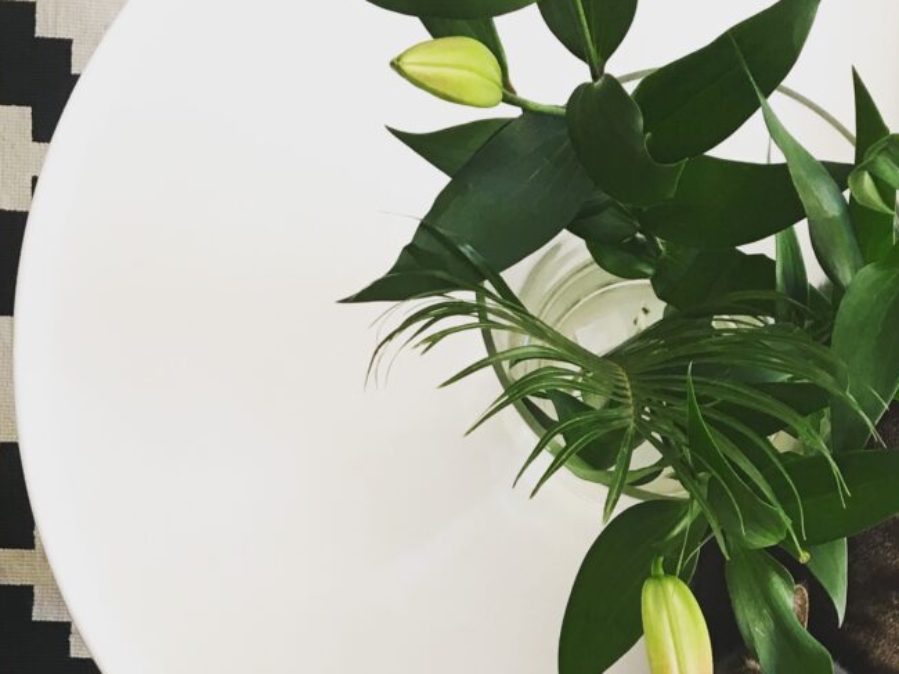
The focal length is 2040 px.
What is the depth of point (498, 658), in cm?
97.1
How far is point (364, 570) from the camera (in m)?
0.96
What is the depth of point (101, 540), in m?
0.95
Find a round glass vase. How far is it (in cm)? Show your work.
Location: (602, 319)
Endpoints: (538, 433), (776, 89)
Apparent span = √((776 - 538)² + (433 - 89)²) = 418 px
Real span ≈ 19.2 cm
Depth = focal length · real span / apparent span = 2040 · 19.2 / 418 = 93.7 cm
